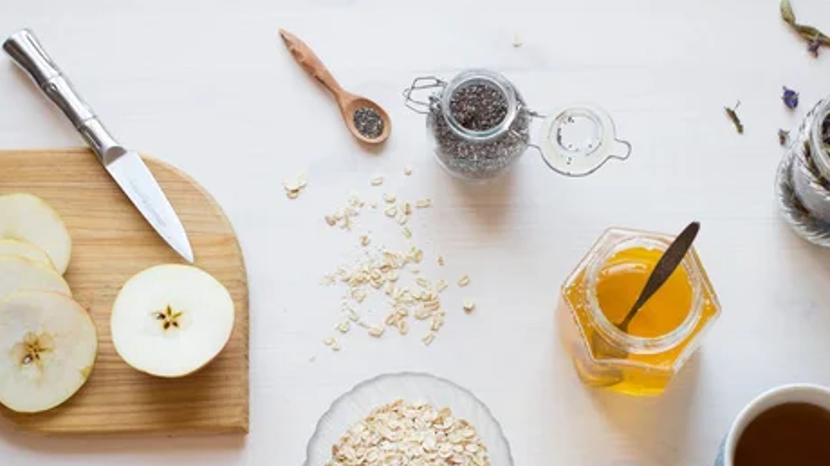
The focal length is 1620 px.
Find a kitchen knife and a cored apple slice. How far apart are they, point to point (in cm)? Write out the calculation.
Kitchen knife: pixel (101, 141), depth: about 103.4 cm
Cored apple slice: pixel (35, 351), depth: about 101.0 cm
Gap across the image: about 13.8 cm
Depth gap = 103.4 - 101.0 = 2.4 cm
Straight-line distance = sqrt(gap across the image^2 + depth gap^2) = sqrt(13.8^2 + 2.4^2) = 14.0 cm
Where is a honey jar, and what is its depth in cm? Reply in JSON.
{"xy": [648, 327], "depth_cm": 99.6}
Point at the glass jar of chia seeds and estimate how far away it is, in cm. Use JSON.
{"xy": [504, 127], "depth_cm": 99.3}
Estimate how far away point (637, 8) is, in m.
1.059
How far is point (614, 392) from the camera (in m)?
1.032
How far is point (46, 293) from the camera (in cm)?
100.1
